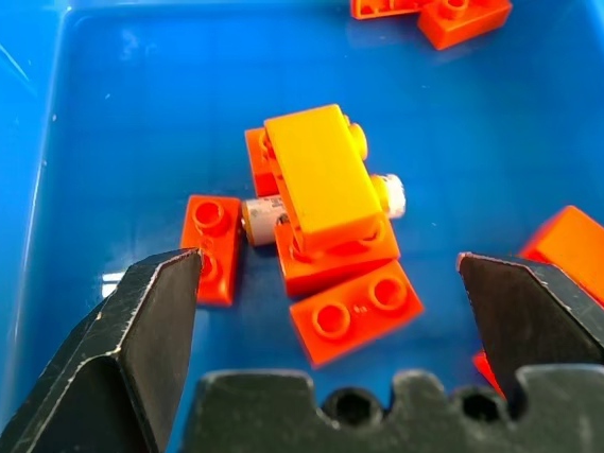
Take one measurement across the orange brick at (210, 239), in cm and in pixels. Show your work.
Real size ≈ 3.1 cm
Endpoints: (204, 304), (214, 196)
Apparent size = √((214 − 204)² + (304 − 196)²) = 108 px
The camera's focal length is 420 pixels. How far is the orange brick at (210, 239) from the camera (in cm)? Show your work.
Depth = focal length × real size / apparent size = 420 × 3.1 / 108 = 12.1 cm
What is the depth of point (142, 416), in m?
0.065
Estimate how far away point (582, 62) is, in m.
0.152
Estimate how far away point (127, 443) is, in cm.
6.4
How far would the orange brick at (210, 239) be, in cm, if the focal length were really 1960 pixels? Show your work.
Depth = focal length × real size / apparent size = 1960 × 3.1 / 108 = 56.3 cm
